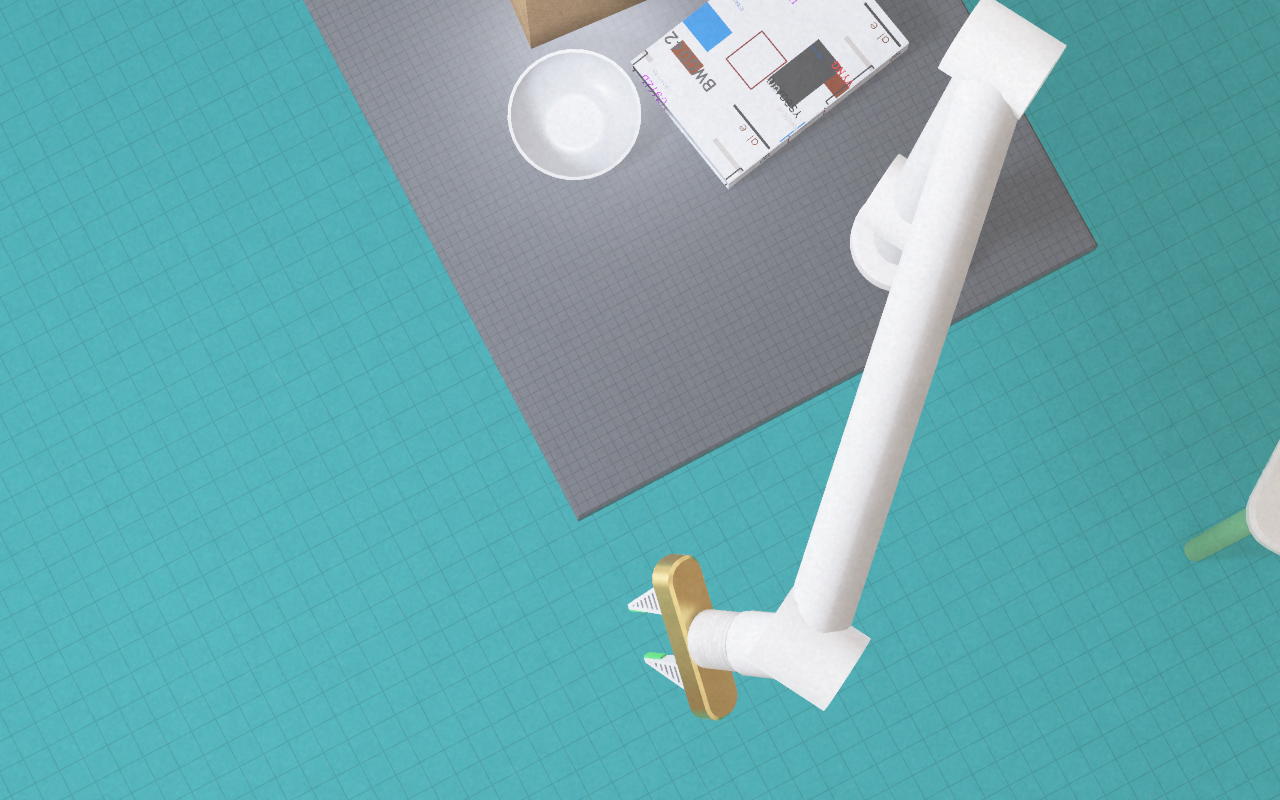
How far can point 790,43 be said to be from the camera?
3320 millimetres

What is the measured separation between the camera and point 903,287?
2.899 meters

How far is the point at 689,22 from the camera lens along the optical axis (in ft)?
10.901

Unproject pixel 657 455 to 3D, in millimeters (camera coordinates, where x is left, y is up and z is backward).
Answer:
(-17, -53, -3296)

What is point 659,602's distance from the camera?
3.035 m

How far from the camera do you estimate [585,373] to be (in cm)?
330.6

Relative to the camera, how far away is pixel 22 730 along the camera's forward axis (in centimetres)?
417.4

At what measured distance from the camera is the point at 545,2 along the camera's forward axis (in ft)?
10.488

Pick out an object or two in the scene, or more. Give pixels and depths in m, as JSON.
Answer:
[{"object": "book", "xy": [763, 72], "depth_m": 3.316}]

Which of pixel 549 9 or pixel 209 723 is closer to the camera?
pixel 549 9

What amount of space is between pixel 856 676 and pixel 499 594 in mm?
445

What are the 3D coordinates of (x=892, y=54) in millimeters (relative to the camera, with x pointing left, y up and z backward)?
(-243, 332, -3319)

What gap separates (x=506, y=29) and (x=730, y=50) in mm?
220

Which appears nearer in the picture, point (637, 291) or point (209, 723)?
point (637, 291)

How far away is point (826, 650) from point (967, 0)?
1563mm

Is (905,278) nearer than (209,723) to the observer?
Yes

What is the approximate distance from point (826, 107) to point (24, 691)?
55.81 inches

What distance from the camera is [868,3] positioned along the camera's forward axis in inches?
130.94
